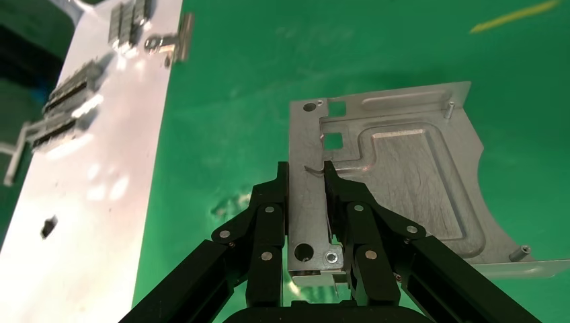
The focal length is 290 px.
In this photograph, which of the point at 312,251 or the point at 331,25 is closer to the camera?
the point at 312,251

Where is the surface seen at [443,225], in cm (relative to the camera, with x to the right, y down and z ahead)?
(8.4, 3.2, 15.6)

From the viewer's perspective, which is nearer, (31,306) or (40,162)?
(31,306)

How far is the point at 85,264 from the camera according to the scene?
0.442 m

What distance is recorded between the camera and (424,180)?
172 millimetres

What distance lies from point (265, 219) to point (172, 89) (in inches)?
10.41

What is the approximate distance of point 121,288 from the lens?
40.0cm

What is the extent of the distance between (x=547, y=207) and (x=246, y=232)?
0.566 ft

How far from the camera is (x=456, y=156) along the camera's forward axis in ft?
0.574

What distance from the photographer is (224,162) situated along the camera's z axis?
0.262 m

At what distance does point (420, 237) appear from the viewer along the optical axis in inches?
4.00

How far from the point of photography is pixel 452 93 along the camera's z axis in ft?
0.607

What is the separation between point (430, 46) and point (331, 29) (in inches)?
3.54

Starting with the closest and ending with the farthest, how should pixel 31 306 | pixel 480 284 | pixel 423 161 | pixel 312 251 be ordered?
pixel 480 284
pixel 312 251
pixel 423 161
pixel 31 306

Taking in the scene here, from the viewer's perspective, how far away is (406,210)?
165 mm

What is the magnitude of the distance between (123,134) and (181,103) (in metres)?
0.269

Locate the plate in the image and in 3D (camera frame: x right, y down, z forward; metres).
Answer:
(403,175), at (0.072, 0.006, 0.177)

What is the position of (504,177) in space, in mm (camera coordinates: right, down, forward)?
(134, 8, 178)
